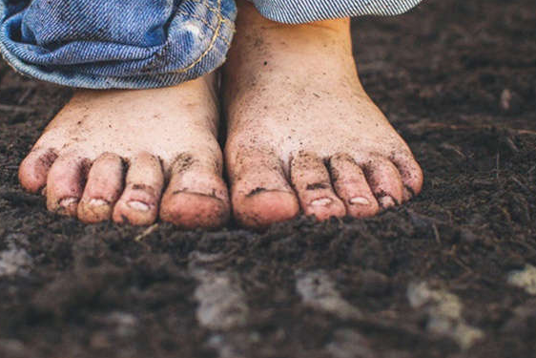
(1) What's the depth of the pebble at [443, 314] in this frame?
Solution: 55.1 cm
(2) Work out how far the frayed denim hem at [130, 66] is from the camera's viewpoint.
Solution: 68.7 cm
(3) distance from the frayed denim hem at [130, 66] to the pebble at [443, 314]?
Solution: 26.1 cm
(4) Could you estimate how far the spot at [348, 325] is from the camera?
Solution: 54.4 cm
(5) Guess how far the spot at [263, 130] is from the lens.
Solution: 69.0 cm
(6) Camera distance of the spot at [317, 233]?
Solution: 60.2 cm
(7) I'd like the distance from the camera to the spot at [117, 44].
Solution: 67.6 cm
